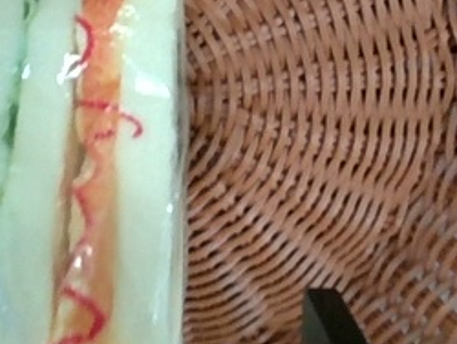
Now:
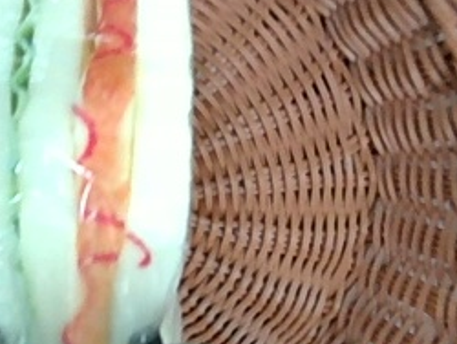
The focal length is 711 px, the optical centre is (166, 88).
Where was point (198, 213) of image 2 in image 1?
[250, 110]
